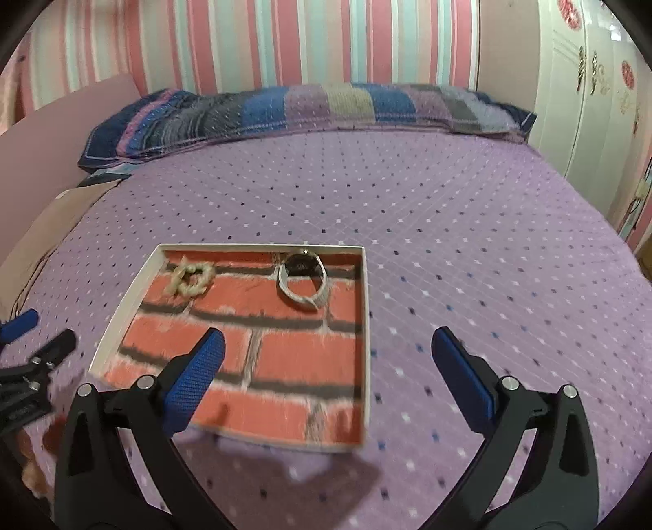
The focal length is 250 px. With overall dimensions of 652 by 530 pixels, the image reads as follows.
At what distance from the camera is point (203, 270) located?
12.52 inches

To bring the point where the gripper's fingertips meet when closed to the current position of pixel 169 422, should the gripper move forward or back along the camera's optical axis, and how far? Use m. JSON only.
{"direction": "back", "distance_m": 0.073}

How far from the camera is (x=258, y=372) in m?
0.24

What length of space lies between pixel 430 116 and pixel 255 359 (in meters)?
1.00

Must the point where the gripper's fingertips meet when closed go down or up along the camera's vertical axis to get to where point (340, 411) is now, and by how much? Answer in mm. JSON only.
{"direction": "down", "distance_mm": 109}

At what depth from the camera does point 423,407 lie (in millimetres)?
206

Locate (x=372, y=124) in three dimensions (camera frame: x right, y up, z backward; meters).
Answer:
(0.172, 0.496, -0.822)

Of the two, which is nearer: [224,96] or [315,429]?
[315,429]

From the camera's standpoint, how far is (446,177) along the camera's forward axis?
0.54 m

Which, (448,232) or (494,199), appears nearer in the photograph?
(448,232)

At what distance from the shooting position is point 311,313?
296mm

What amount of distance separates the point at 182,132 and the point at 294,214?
78.7 cm

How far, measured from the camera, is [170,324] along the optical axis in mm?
285

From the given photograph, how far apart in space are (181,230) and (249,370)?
334 millimetres

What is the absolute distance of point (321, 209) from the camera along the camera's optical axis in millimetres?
451

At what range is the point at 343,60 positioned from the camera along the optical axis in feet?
3.71

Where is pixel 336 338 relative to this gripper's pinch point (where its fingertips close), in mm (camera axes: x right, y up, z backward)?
(11, -52, -141)

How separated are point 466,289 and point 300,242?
25.6 centimetres

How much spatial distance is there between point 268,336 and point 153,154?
1.03m

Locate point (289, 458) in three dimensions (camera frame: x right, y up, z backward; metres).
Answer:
(-0.032, -0.181, -0.175)

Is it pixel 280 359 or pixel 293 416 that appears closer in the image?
pixel 293 416

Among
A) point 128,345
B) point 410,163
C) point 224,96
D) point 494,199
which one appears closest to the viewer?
point 128,345

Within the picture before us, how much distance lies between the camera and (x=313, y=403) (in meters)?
0.22

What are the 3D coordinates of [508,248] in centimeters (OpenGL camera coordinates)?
(32.3, 1.9, -35.9)

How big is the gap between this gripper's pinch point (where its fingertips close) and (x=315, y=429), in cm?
14.1

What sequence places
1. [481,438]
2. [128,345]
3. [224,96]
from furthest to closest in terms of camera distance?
[224,96] → [128,345] → [481,438]

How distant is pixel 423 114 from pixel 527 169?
1.479 ft
